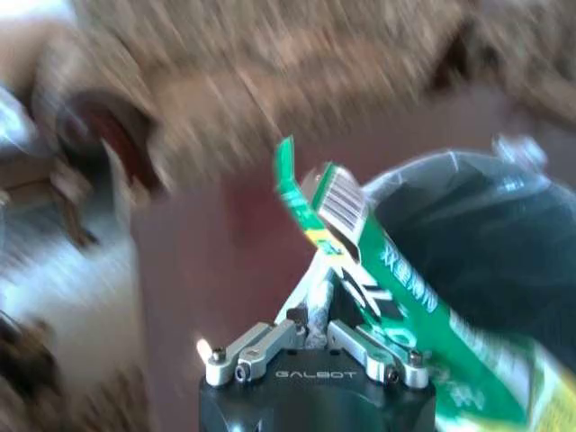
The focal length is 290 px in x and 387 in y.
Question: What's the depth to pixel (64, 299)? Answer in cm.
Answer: approx. 130.1cm

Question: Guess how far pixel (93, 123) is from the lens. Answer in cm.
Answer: approx. 112.3cm

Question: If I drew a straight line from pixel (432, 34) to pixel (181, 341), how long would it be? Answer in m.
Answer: approx. 1.904m

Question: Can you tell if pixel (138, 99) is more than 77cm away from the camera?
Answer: yes

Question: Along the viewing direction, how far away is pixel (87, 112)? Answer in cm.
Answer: approx. 110.2cm

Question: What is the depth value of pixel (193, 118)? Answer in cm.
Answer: approx. 134.9cm

